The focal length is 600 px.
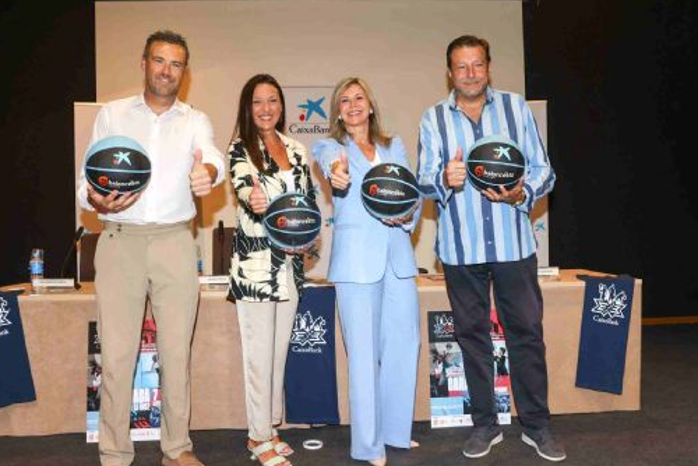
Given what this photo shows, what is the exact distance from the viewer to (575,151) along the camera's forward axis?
6837 millimetres

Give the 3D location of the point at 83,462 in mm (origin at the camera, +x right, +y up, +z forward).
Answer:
(-1311, -1134, 3006)

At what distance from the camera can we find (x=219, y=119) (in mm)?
6536

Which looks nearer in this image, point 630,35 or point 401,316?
point 401,316

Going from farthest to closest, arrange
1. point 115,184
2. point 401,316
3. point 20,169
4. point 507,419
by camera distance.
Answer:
point 20,169 → point 507,419 → point 401,316 → point 115,184

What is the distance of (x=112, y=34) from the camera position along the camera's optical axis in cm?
651

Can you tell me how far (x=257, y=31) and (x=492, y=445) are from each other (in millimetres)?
5131

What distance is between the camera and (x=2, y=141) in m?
6.51

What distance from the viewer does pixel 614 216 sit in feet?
22.6

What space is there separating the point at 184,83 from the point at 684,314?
6.31 m

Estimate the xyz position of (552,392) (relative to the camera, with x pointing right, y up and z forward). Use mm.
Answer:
(1207, -949, 3536)

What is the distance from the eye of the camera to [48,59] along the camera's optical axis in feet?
21.5

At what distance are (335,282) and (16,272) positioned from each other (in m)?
5.07

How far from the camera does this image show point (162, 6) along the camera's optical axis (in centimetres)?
655

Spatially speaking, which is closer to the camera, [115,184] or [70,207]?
[115,184]

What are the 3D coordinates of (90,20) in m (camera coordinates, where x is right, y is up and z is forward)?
(-2.78, 2.29, 6.56)

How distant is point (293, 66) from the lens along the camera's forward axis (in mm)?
6604

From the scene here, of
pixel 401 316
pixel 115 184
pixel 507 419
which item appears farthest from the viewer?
pixel 507 419

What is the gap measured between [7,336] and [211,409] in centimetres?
117

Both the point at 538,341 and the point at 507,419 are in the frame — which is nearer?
the point at 538,341

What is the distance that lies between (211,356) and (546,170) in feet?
6.80

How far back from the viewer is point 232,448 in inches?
125

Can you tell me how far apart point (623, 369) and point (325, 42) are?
15.3 feet
